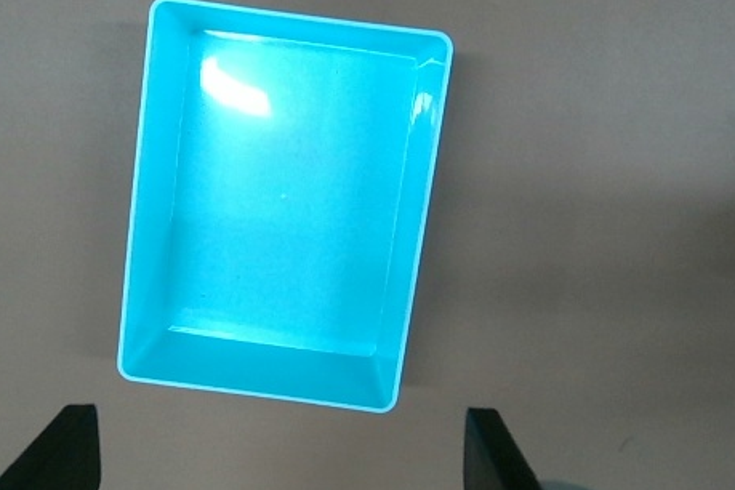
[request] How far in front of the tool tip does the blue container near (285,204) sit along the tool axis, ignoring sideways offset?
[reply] 44.5 cm more.
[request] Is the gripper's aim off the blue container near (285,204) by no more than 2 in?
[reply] Yep
